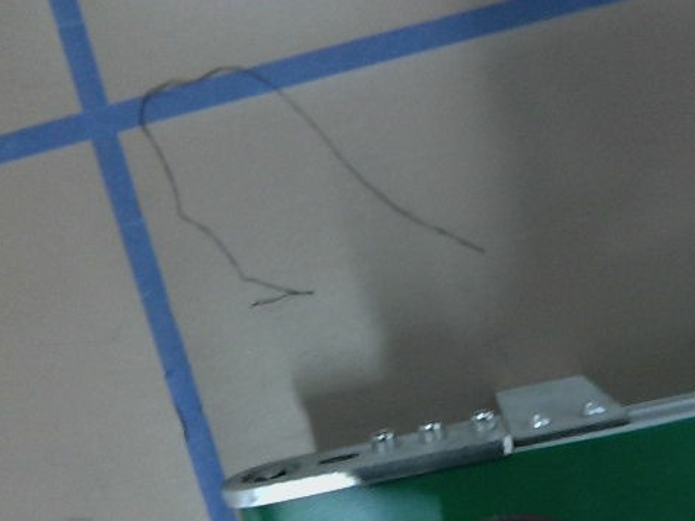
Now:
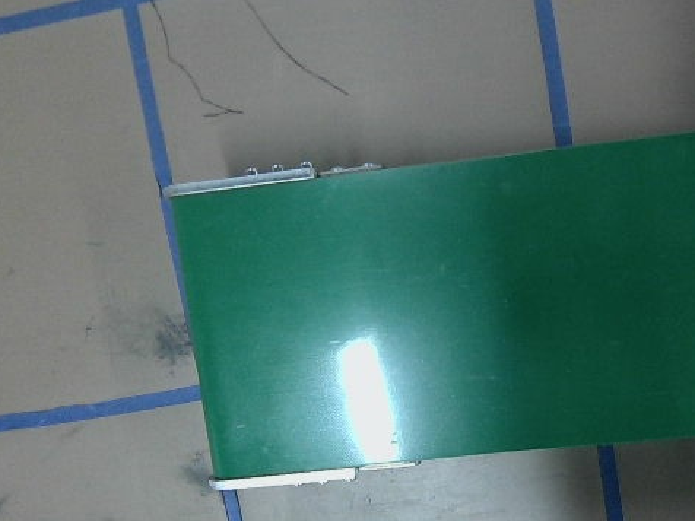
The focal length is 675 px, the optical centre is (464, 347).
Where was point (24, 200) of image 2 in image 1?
out of view
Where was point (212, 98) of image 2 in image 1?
[259, 274]
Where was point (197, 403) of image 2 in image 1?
out of view
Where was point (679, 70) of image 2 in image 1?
out of view
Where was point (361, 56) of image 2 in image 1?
[500, 190]
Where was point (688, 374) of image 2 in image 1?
out of view
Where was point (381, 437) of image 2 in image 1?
out of view
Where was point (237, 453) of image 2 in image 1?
out of view
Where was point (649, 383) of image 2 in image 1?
out of view
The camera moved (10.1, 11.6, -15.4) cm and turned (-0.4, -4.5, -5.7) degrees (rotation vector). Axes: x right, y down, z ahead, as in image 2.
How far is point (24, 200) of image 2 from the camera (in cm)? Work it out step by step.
Match in image 1: out of view, so can't triangulate
Estimated depth ≈ 42.5 cm
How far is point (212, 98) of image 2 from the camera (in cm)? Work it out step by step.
Match in image 1: (259, 274)
Lens distortion: small
With the camera's turn undone = (259, 274) rotated by (0.4, 4.5, 5.7) degrees = (324, 254)
Disparity in y = 254 - 98 = 156 px
Pixels from centre = 254 - 347 = -93 px
Depth = (focal length * move down - pixels from centre * move ahead) / disparity = (675 * 11.6 - (-93) * (-15.4)) / 156 = (7830 - 1432.2) / 156 = 6397.8 / 156 = 41.0 cm
